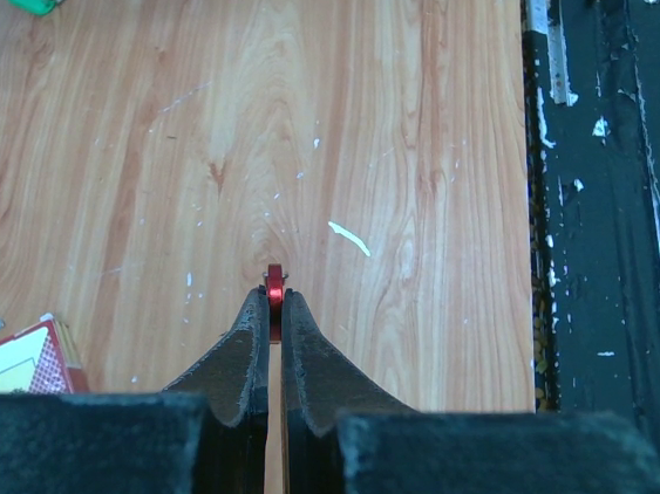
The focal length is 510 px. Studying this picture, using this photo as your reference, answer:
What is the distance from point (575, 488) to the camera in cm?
3.3

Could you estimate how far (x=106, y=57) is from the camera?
1.223 ft

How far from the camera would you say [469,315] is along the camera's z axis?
312 millimetres

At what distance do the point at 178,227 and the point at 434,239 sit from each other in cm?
16.6

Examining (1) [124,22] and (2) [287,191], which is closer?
(2) [287,191]

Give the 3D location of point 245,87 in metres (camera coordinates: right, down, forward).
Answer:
(-0.062, -0.116, 0.362)

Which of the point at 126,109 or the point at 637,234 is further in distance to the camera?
the point at 126,109

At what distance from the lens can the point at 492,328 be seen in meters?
0.310

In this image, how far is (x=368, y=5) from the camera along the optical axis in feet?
1.242

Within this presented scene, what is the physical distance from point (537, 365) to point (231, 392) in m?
0.267

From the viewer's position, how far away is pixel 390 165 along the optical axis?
1.118 feet

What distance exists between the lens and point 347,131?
0.349 metres

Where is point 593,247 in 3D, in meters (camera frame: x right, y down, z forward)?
(0.159, 0.000, 0.323)

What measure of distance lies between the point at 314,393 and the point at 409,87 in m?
0.315

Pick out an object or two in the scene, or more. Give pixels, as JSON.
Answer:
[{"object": "keyring", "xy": [273, 288]}]

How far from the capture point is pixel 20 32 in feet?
1.256

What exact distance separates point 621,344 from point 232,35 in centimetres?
33.0

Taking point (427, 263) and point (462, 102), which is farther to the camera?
point (462, 102)
